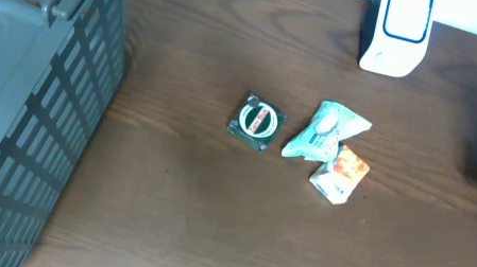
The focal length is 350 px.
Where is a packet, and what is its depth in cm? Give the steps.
Pixel: (338, 123)
Edge pixels: (308, 159), (350, 110)
Size in the image = √((350 − 308)² + (159 − 110)²) = 65 px
Actual size ≈ 9.7 cm
Distance = focal length × actual size / size in the image = 350 × 9.7 / 65 = 52.2 cm
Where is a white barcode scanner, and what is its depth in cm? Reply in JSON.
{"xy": [396, 23], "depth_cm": 51.4}
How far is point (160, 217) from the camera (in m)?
0.47
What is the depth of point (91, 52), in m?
0.31
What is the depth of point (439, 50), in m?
0.61
